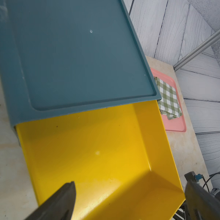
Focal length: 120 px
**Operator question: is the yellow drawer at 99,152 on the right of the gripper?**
no

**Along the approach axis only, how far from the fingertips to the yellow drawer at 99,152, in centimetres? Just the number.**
8.4

